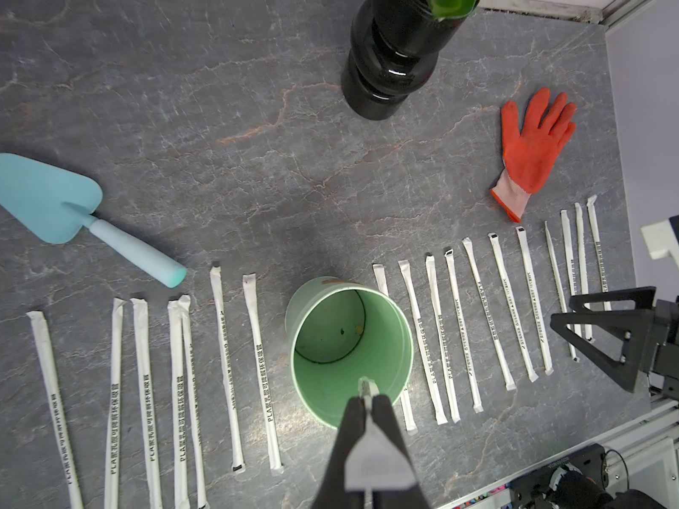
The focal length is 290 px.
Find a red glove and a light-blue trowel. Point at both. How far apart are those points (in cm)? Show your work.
Red glove: at (532, 145), depth: about 47.2 cm
Light-blue trowel: at (38, 194), depth: about 29.3 cm
Offset in the image plane: about 62.3 cm
Depth offset = 47.2 - 29.3 = 17.9 cm
Total distance = sqrt(offset in the image plane^2 + depth offset^2) = sqrt(62.3^2 + 17.9^2) = 64.8 cm
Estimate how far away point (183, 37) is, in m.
0.35
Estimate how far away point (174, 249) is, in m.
0.34
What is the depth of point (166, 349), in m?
0.33
